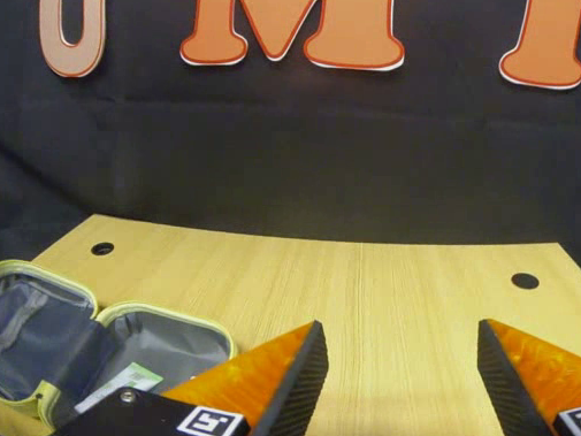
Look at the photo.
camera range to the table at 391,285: 0.575 m
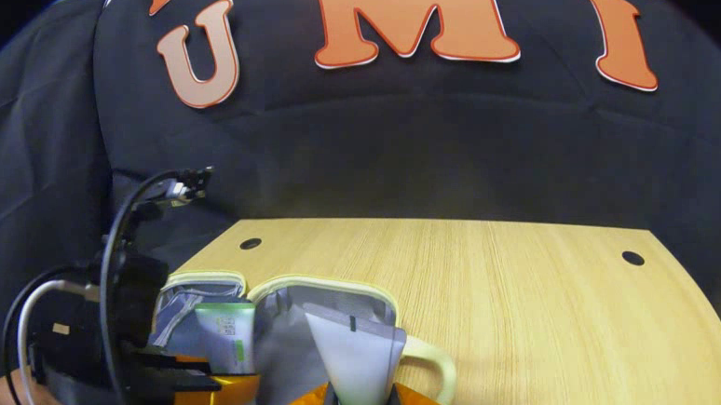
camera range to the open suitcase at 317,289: 0.366 m
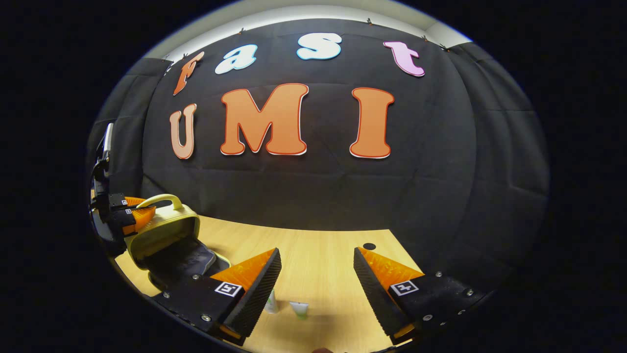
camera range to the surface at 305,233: 0.627 m
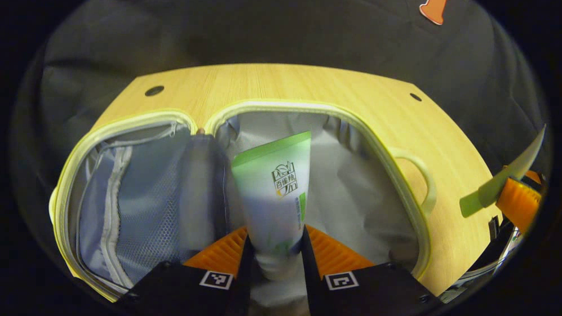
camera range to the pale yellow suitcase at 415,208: 0.158 m
